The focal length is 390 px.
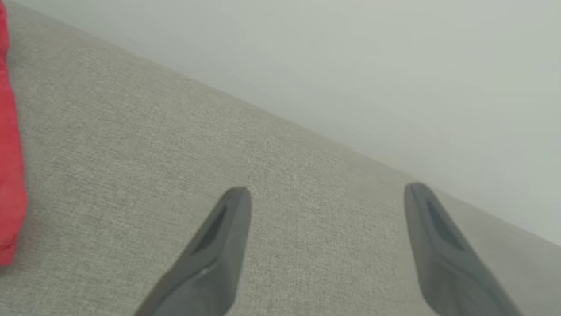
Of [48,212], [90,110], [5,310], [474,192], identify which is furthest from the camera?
[474,192]

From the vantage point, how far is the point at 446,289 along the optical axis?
0.237 ft

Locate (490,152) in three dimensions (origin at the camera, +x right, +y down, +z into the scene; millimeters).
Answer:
(373, -10, 646)

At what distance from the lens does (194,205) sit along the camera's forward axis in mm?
279

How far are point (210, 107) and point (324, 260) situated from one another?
0.643 feet

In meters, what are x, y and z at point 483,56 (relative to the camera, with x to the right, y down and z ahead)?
(0.306, -0.155, 0.552)

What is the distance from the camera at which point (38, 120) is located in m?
0.283

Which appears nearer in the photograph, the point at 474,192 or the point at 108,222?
the point at 108,222

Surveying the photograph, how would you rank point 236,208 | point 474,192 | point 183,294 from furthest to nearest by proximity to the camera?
point 474,192 → point 236,208 → point 183,294

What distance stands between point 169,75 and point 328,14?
0.241 metres

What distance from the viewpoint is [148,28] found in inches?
22.49

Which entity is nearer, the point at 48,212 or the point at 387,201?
the point at 48,212

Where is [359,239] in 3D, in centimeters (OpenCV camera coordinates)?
(6.7, 6.9, 32.4)

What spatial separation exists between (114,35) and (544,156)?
73.0 cm

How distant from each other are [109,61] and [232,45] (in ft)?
0.714

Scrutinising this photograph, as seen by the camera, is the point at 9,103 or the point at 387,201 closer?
the point at 9,103

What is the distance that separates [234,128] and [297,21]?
24.1 cm

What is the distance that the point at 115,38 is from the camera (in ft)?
1.904

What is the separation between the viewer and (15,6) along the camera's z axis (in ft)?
1.306

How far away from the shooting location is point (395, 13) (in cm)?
52.9

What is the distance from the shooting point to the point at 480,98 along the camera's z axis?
1.931ft

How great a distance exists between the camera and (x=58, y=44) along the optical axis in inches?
14.79

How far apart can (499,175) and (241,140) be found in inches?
21.22
